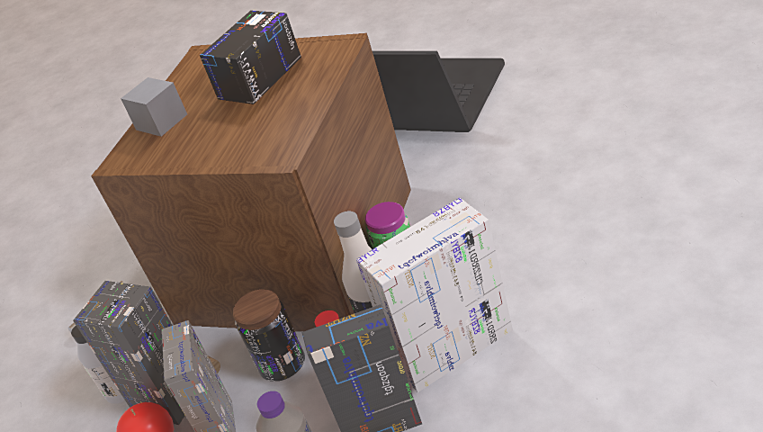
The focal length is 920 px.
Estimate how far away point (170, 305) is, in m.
1.38
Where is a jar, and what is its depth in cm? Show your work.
Location: (268, 335)
Edges: (249, 292), (288, 377)
Span in the image = sqrt((288 - 249)^2 + (377 - 292)^2) = 94 px
Physical span ≈ 13.0 cm
Distance = focal length * physical span / span in the image = 920 * 13.0 / 94 = 127.2 cm
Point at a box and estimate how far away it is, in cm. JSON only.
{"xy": [195, 381], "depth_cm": 110.0}
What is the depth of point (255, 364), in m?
1.26
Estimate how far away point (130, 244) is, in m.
1.30
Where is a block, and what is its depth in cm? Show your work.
Location: (154, 106)
Edges: (142, 82), (167, 131)
Span in the image = sqrt((167 - 142)^2 + (131 - 82)^2) = 55 px
Physical span ≈ 7.7 cm
Distance = focal length * physical span / span in the image = 920 * 7.7 / 55 = 128.8 cm
